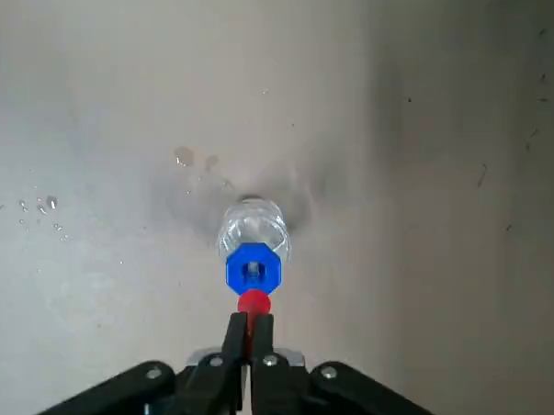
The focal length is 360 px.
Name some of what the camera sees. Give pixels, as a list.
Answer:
- upright dropper bottle (253, 237)

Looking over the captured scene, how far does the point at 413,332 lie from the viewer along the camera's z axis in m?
0.356

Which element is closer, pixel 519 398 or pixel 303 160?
pixel 303 160

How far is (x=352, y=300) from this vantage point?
0.344 m

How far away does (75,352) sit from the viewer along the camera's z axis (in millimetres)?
342

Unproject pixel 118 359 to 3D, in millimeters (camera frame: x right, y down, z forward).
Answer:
(-156, 149, 346)

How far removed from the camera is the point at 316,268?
13.19 inches

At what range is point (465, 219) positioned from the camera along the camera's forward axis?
0.332 m

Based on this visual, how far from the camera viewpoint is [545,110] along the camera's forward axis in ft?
1.026

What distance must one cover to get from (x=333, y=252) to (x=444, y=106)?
0.161m

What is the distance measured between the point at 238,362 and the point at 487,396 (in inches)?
15.04

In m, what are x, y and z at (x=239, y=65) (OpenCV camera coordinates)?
(-0.031, -0.117, 0.292)

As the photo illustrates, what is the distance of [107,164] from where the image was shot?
0.304 meters

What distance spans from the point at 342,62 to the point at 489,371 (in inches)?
13.55

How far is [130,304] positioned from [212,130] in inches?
7.12

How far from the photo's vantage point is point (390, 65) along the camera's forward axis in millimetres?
298

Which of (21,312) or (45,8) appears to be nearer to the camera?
(45,8)

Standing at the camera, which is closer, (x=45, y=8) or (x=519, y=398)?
(x=45, y=8)
